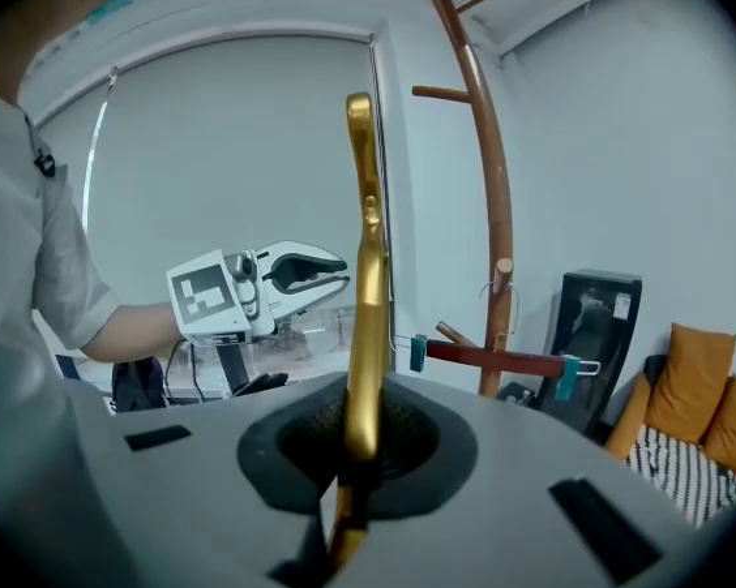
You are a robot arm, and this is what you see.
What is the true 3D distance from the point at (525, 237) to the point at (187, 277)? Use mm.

1531 mm

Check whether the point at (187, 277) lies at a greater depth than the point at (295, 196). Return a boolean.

False

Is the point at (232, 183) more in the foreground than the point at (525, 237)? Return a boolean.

True

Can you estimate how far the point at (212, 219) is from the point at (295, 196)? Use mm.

425 mm

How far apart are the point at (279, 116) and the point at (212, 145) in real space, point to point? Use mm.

375 mm

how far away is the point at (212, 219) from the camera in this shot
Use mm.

745 mm

